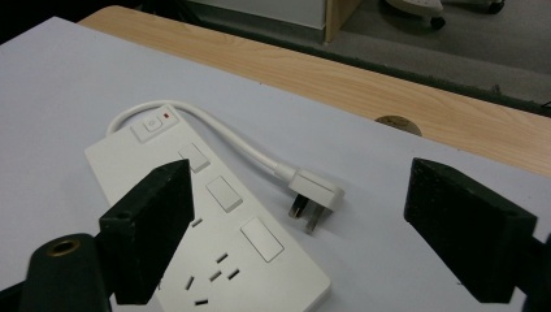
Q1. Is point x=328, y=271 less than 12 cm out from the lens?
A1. No

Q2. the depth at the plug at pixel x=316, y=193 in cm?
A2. 18.9 cm

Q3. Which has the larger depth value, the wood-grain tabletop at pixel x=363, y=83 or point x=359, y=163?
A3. The wood-grain tabletop at pixel x=363, y=83

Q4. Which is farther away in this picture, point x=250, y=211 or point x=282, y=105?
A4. Point x=282, y=105

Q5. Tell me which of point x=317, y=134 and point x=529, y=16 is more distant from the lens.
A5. Point x=529, y=16

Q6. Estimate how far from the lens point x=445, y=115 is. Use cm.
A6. 29.2 cm

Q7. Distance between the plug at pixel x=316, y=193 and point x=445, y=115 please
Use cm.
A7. 19.4 cm

